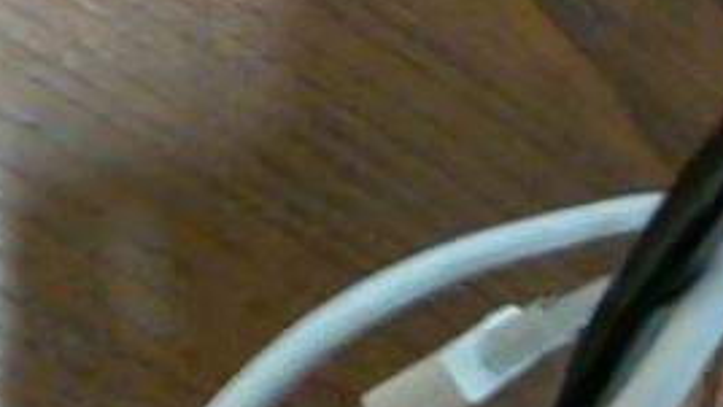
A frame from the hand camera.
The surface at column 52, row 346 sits 10 centimeters from the camera.
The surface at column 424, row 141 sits 11 centimeters from the camera.
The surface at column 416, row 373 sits 11 centimeters from the camera.
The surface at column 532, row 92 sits 11 centimeters from the camera.
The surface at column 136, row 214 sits 10 centimeters from the camera.
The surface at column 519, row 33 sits 11 centimeters from the camera.
